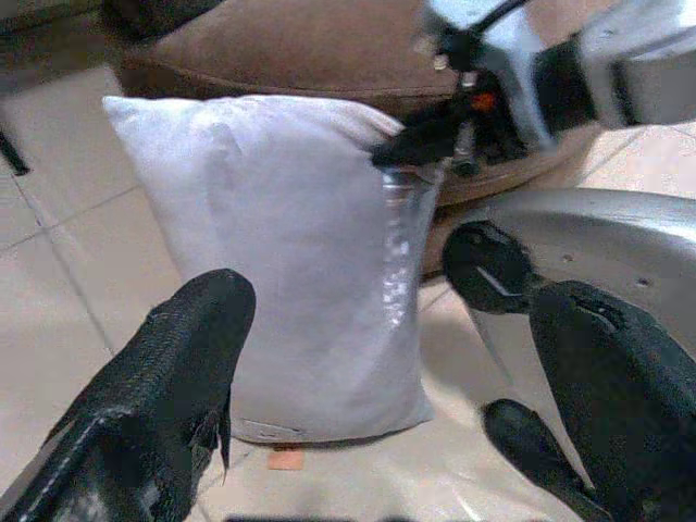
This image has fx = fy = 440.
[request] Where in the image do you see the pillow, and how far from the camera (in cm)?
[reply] [273, 230], 35.9 cm
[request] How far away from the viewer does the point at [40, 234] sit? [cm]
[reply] 79.0 cm
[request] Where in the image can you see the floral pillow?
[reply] not in the image
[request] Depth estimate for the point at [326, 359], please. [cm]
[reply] 43.4 cm
